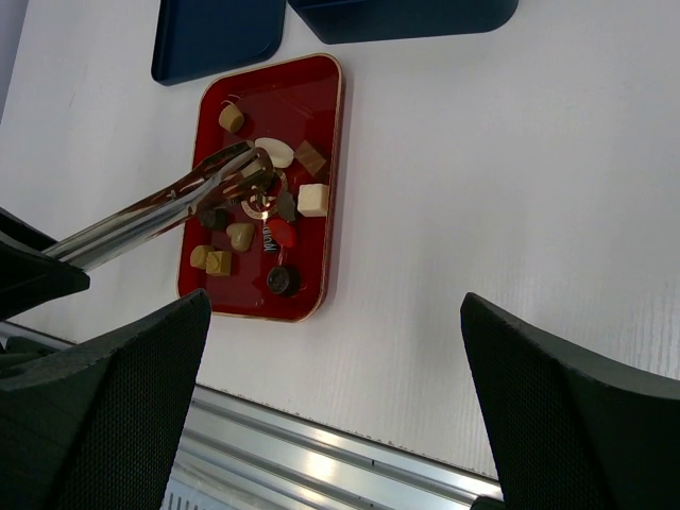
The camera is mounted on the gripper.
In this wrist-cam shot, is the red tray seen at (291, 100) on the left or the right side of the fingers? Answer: Left.
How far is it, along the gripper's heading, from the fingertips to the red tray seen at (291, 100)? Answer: Approximately 28.8 cm.
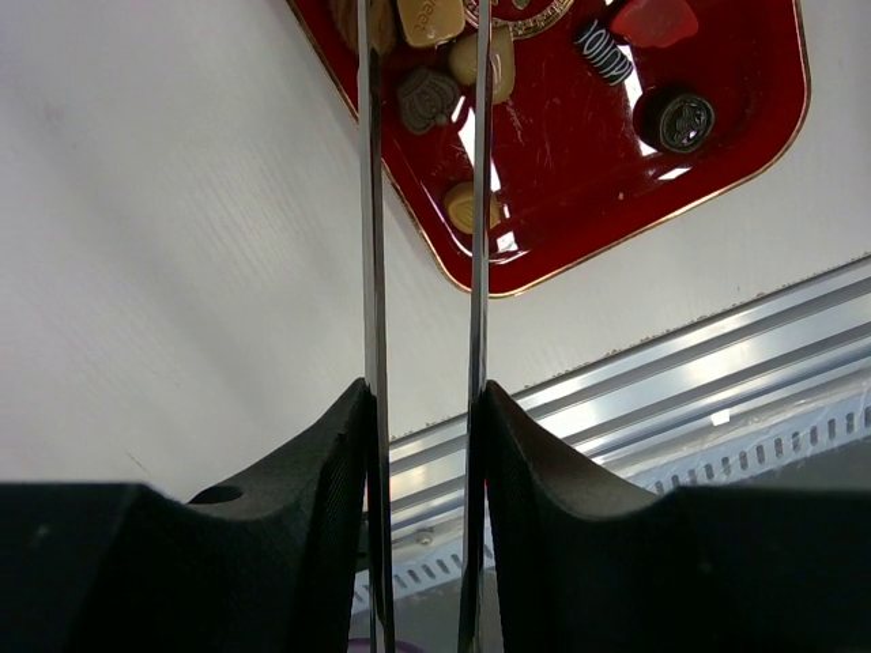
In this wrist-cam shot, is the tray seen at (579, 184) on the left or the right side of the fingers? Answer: Right.
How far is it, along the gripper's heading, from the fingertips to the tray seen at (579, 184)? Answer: Approximately 12.5 cm.
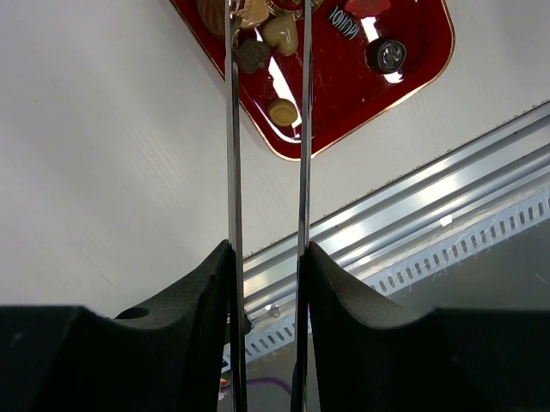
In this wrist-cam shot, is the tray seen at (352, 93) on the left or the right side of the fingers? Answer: Right.
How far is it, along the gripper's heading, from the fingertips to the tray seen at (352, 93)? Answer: Approximately 17.3 cm.
